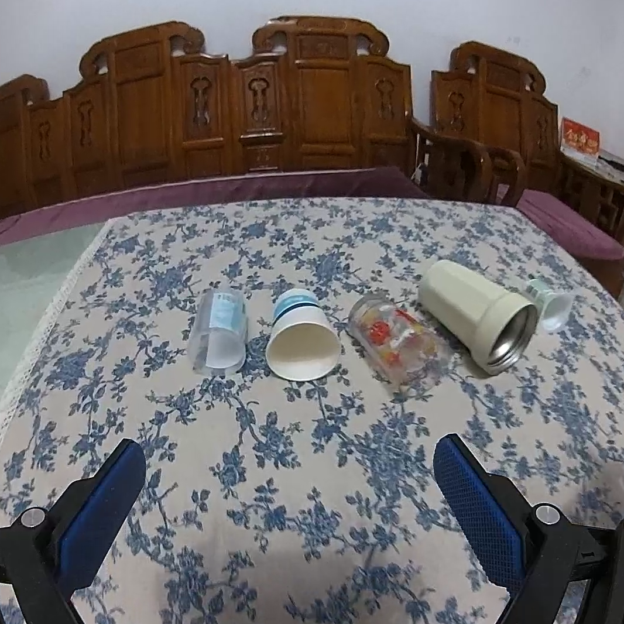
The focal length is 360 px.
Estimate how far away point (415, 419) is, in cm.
32.3
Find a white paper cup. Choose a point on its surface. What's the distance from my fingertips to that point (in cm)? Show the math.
Where the fingertips would meet: pixel (289, 432), depth ≈ 13.1 cm
White paper cup: pixel (302, 351), depth ≈ 34.5 cm
Ahead = object depth − fingertip depth = 34.5 − 13.1 = 21.4 cm
Right of the fingertips ≈ 1.2 cm
Down from the fingertips ≈ -2.3 cm
Straight-line distance = √(ahead² + right² + down²) = √(21.4² + 1.2² + (-2.3)²) = 21.6 cm
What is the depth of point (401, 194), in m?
1.079
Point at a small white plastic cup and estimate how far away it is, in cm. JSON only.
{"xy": [552, 304], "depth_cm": 38.9}
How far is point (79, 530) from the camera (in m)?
0.067
